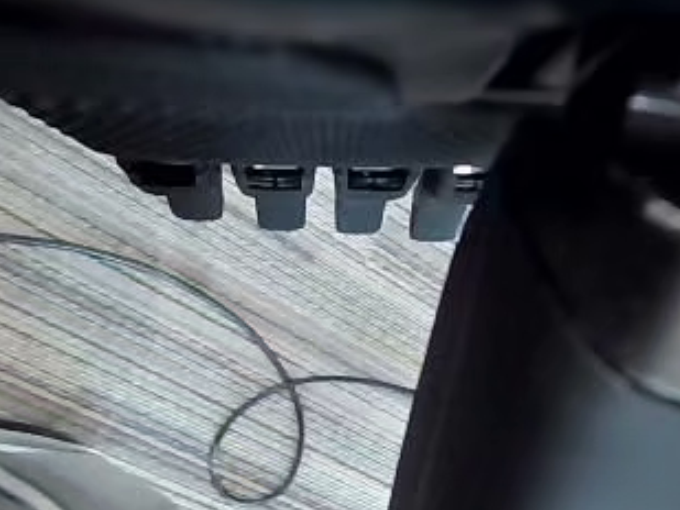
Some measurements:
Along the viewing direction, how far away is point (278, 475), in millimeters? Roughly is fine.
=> 620 millimeters
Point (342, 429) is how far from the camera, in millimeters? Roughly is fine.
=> 648 millimeters
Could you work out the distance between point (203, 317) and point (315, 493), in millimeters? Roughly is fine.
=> 208 millimeters
